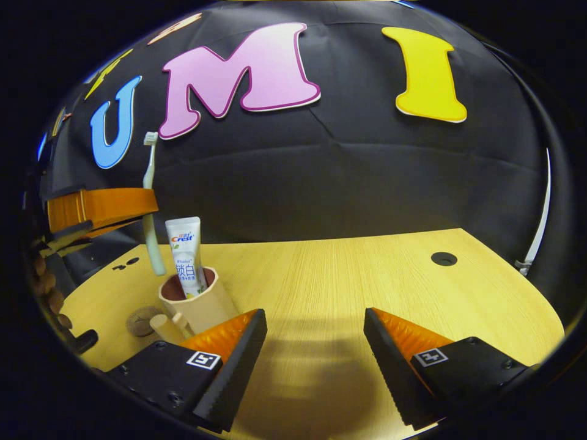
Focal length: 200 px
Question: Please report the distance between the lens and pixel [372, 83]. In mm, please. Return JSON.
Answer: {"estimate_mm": 262}

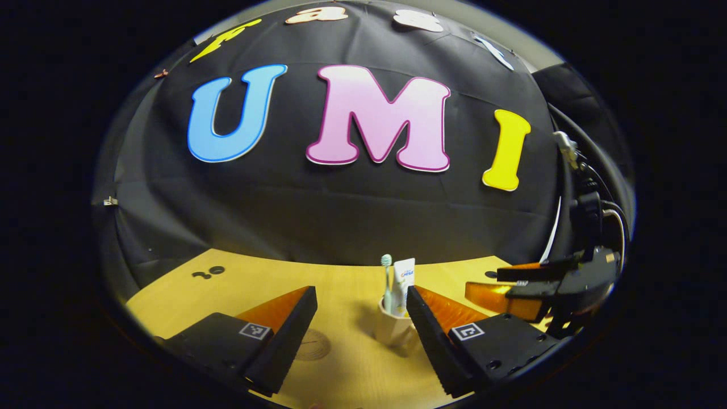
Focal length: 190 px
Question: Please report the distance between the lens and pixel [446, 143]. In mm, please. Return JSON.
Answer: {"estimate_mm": 414}

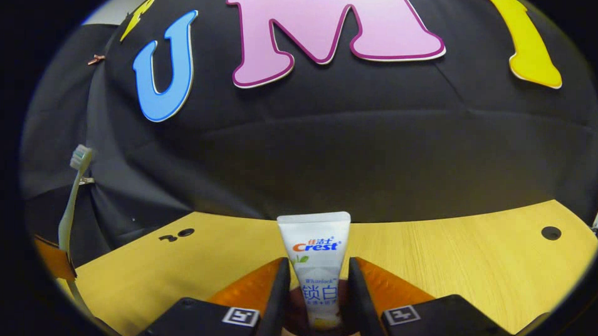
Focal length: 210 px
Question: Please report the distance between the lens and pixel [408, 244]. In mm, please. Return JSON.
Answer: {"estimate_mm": 295}

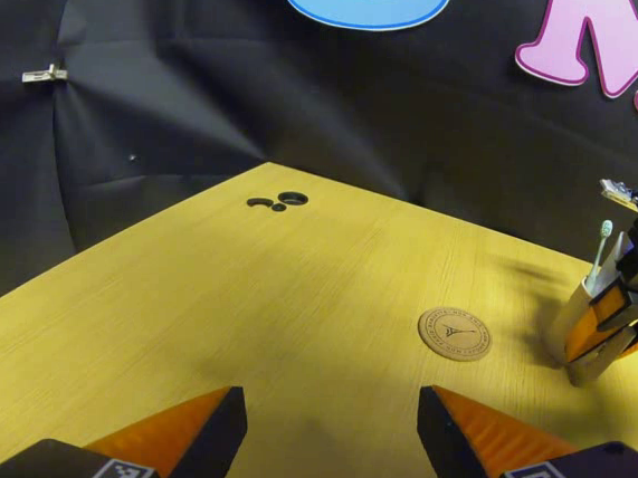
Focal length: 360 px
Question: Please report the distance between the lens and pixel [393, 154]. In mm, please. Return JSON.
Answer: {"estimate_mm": 612}

